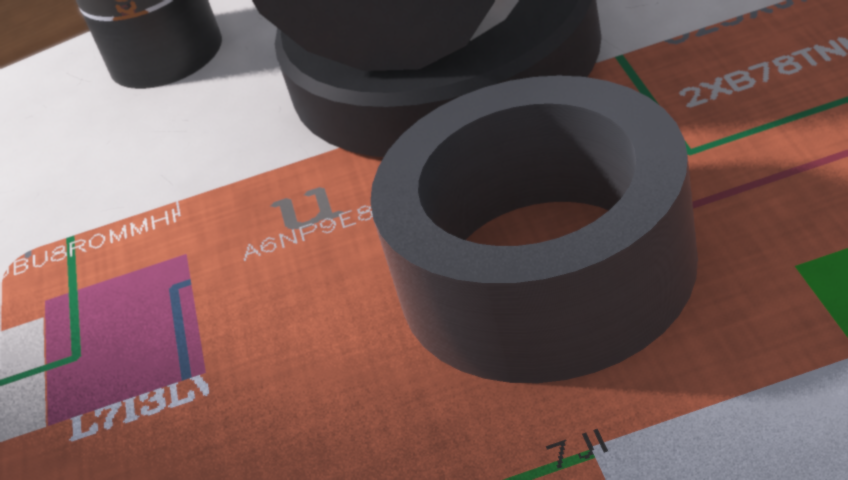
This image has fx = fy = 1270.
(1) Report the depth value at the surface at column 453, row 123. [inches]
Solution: 18.5
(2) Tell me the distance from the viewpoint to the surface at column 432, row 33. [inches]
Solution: 19.7
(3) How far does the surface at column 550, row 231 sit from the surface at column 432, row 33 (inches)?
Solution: 3.6
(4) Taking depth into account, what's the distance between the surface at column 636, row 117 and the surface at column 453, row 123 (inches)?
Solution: 2.6
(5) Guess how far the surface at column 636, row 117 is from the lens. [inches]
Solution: 17.7
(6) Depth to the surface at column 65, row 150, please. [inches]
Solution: 23.7
